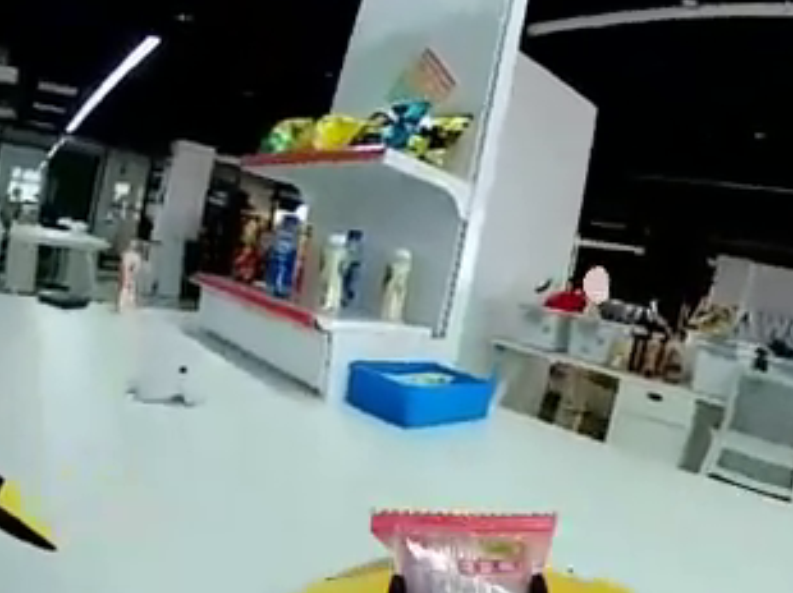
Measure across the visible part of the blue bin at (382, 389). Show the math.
Actual size ≈ 31.7 cm
Edges: (346, 393), (492, 393)
Size in the image = 492 − 346 = 146 px
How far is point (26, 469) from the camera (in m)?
0.461
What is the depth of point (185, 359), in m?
1.150
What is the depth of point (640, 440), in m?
2.401
